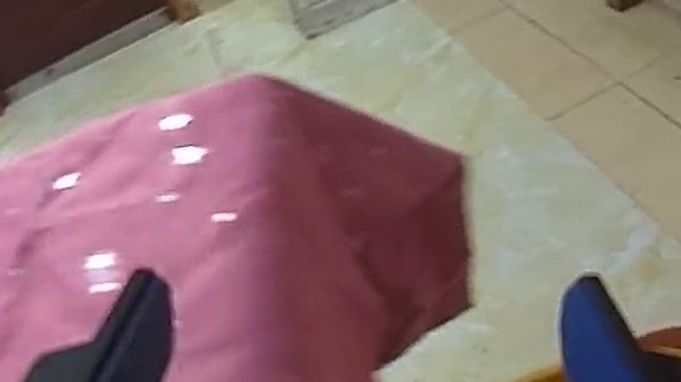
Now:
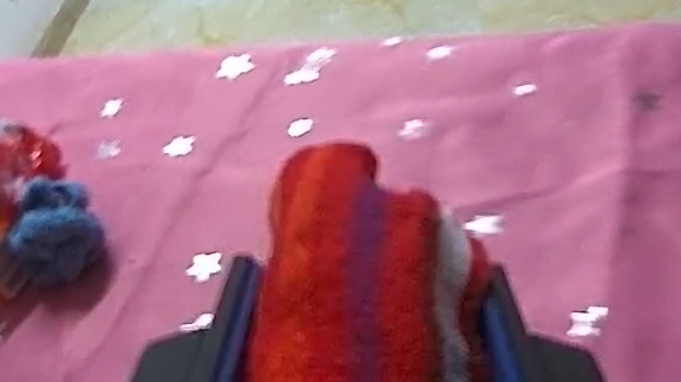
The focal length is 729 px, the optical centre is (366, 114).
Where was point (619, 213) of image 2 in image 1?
[17, 262]
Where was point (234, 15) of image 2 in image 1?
hidden
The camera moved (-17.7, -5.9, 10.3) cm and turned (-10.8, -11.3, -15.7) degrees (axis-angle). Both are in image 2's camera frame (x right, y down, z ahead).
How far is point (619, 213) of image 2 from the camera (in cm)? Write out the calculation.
Same point in image 1: (17, 262)
Lens distortion: too large to triangulate
Depth ~ 21.6 cm
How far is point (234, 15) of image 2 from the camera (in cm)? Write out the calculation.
Same point in image 1: hidden, so can't triangulate
Depth ~ 192.7 cm
